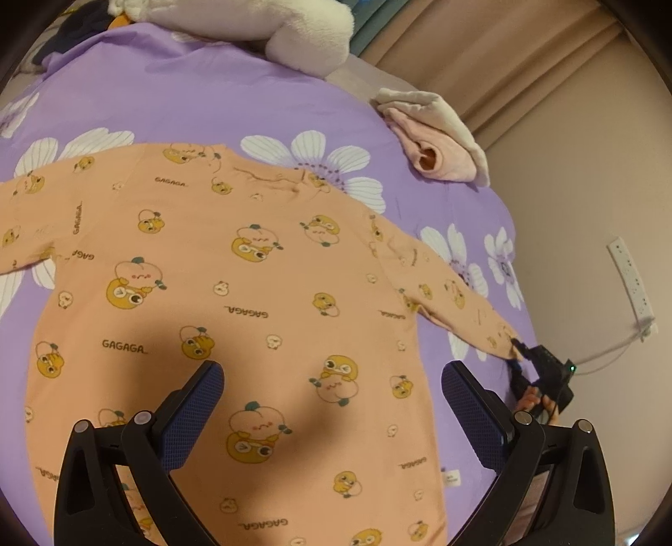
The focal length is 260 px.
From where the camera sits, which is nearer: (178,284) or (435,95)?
(178,284)

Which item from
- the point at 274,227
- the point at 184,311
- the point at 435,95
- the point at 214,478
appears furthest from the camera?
the point at 435,95

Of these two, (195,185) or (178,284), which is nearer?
(178,284)

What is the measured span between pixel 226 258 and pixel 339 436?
170mm

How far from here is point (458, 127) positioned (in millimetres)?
405

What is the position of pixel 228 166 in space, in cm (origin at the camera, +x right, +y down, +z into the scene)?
(-11.8, -13.4, 24.5)

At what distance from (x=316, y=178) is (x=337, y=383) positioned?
0.244 metres

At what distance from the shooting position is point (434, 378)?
271 mm

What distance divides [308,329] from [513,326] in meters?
0.504

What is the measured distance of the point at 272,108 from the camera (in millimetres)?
323

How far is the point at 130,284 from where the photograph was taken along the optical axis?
14.3 cm

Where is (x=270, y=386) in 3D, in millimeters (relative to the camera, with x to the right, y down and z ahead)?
(-46, 71, 173)

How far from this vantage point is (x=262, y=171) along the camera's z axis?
27.3 cm

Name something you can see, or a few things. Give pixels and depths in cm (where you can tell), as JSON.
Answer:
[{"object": "purple flowered bedsheet", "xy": [219, 105], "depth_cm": 27.8}, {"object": "white plush toy", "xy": [269, 30]}, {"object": "wall socket strip", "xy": [632, 276]}]

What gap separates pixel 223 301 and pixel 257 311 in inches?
1.10

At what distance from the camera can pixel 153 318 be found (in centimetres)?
14.6

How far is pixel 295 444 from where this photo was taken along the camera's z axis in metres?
0.160

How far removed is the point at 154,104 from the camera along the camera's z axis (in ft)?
0.722
